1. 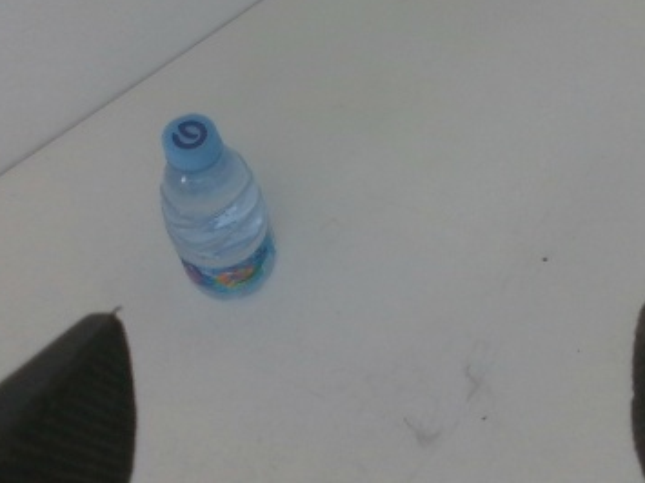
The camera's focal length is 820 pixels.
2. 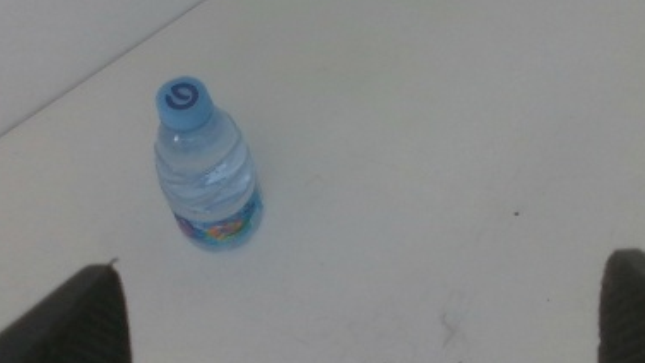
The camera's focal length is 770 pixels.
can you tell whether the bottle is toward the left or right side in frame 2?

left

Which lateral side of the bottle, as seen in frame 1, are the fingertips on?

right

